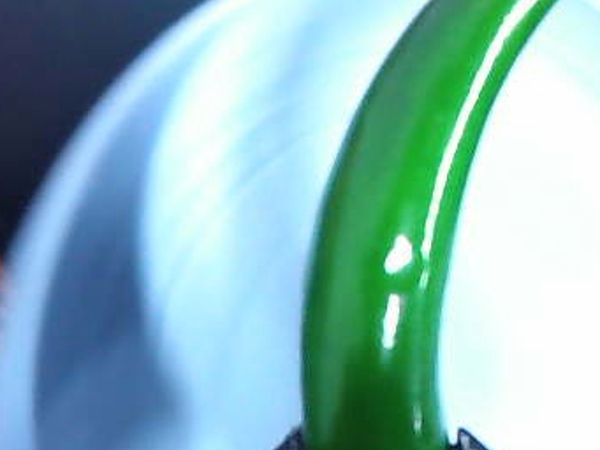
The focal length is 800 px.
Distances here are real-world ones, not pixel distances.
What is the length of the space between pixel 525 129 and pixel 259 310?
0.089 metres

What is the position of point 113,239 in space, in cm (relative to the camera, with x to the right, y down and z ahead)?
(-4.5, 0.4, 20.1)

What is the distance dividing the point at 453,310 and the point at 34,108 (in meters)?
0.164

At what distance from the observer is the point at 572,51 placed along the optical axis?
0.761 feet

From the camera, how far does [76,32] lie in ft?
0.992

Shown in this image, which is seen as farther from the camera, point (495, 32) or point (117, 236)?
point (117, 236)

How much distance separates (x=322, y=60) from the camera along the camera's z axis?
225 millimetres

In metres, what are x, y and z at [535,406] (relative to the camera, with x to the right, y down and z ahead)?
(0.065, 0.050, 0.213)

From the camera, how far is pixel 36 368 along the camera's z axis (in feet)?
0.622

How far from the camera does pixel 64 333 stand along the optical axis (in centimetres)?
19.3

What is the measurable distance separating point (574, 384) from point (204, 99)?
0.128 metres

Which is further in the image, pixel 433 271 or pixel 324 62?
pixel 324 62

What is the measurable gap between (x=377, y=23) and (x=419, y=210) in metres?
0.128

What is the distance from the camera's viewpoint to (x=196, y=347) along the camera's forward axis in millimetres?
203

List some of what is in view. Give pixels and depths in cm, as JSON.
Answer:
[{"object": "glossy dark green pepper", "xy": [396, 276], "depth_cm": 11.5}]

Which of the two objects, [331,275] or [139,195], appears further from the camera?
[139,195]

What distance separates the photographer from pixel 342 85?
8.77 inches

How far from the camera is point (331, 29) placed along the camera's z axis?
0.228 metres
